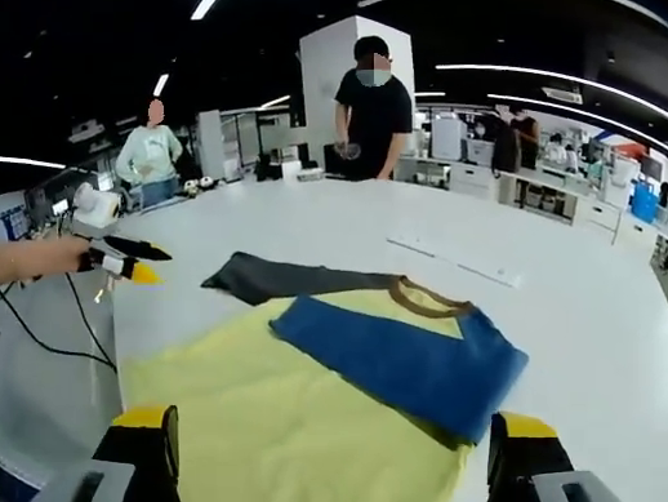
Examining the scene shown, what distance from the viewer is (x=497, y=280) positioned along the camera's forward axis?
0.424m

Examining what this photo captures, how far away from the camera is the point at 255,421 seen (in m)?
0.216

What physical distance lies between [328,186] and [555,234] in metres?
0.920

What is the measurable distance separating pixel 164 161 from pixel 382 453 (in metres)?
2.000

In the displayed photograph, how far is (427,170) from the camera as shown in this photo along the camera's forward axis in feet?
9.665

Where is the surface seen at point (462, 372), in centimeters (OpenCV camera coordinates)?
(13.8, 12.5, 24.6)

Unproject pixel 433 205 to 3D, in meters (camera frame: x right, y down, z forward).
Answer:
(0.325, -0.153, 0.844)

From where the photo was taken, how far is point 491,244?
1.836 ft

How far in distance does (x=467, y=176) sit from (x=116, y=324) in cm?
251.2

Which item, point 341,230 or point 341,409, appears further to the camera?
point 341,230

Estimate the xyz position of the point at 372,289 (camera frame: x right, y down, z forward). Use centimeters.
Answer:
(5.8, 5.9, 41.1)

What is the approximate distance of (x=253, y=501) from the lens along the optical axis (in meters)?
0.140

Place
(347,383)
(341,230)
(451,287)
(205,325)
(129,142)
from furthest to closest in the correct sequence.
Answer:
(129,142) → (341,230) → (451,287) → (205,325) → (347,383)

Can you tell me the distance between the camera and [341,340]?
31.1 cm

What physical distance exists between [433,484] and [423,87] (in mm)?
6600

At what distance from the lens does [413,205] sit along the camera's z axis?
85.0 centimetres

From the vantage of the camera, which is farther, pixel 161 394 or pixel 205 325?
pixel 205 325

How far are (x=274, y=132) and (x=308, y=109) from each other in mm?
2261

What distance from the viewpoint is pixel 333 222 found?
0.733 meters

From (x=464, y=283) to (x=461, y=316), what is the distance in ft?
0.356

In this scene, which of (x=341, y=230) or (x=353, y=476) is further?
(x=341, y=230)

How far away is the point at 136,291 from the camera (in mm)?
473

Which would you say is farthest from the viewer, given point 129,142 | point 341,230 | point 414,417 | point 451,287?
point 129,142
